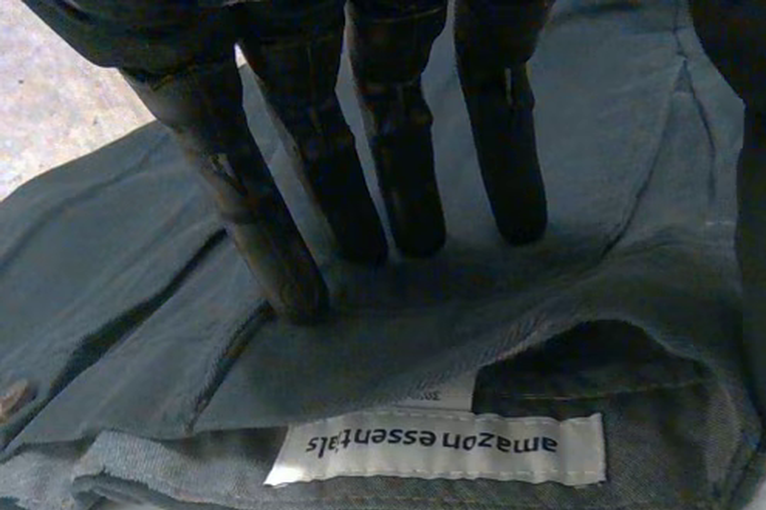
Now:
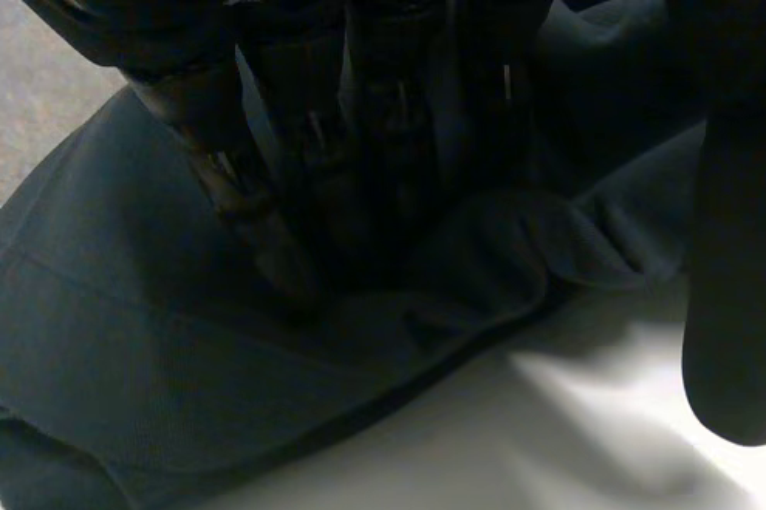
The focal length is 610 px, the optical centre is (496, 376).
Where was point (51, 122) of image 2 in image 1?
out of view
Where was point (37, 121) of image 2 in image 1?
out of view
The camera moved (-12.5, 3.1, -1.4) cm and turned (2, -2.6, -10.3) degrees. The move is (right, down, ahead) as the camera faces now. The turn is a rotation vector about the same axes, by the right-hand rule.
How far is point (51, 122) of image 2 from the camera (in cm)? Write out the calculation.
Match in image 1: out of view, so can't triangulate
Depth ≈ 53.8 cm
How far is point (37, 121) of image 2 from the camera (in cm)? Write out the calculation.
Match in image 1: out of view, so can't triangulate
Depth ≈ 53.4 cm
